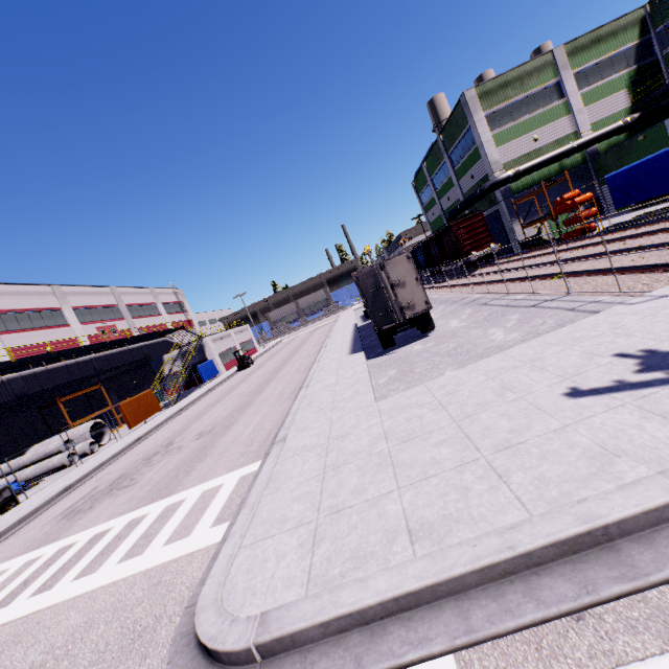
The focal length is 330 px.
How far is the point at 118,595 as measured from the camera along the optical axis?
18.2 feet

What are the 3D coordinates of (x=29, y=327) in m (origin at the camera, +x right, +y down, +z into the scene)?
(-26.08, -0.58, 28.62)

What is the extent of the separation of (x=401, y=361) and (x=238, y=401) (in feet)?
32.7

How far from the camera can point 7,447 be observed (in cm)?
2336

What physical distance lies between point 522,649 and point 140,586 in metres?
5.76

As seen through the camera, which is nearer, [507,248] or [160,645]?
[160,645]

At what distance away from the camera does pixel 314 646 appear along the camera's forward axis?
3230 mm

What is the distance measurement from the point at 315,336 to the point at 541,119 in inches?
1186

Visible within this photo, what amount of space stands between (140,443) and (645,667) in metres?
21.5

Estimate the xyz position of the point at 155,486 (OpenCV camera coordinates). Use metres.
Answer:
(-5.52, 4.68, 10.30)

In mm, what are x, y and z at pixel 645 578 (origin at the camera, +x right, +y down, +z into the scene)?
(2448, 1921, 2633)

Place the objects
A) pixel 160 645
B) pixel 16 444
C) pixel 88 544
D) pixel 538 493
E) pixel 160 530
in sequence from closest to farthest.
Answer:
pixel 538 493
pixel 160 645
pixel 160 530
pixel 88 544
pixel 16 444

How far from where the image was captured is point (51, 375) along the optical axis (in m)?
28.6

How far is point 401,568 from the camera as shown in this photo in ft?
11.1

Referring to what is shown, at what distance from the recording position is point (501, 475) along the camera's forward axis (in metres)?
4.11

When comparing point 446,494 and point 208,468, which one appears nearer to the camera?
point 446,494

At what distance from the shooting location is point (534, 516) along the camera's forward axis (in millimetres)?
3318

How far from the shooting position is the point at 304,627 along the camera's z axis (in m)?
3.24

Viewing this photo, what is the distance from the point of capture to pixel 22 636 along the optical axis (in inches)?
220

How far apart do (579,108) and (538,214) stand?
9.31 metres

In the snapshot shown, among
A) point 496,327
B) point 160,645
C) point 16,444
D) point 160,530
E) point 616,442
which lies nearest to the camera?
point 616,442

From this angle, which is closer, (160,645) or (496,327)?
(160,645)

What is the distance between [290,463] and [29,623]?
5125 millimetres
